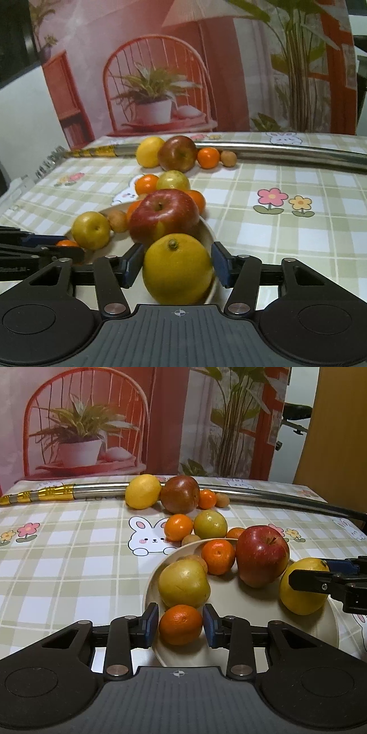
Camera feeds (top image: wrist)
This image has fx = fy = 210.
Query: The yellow lemon @ (177, 271) vs point (225, 29): is the first one farther from the camera? Write 1 for yes and 0 for no.
Result: 0
Query: how far away is point (23, 114) from the camera in this shot
Result: 43.1 in
Query: closer to camera: point (295, 221) or point (223, 263)?
Result: point (223, 263)
Query: From where this photo was taken, how far away is point (156, 112)?
Result: 29.2 in
Query: Estimate the distance that separates point (23, 114) and point (225, 29).
Result: 53.4 in
Query: Please verify whether the lens is less than 9 in from point (300, 41). Write 1 for yes and 0 for no.
Result: 0
Query: What's the z-distance of point (115, 174) from the camera?
Result: 16.0 in
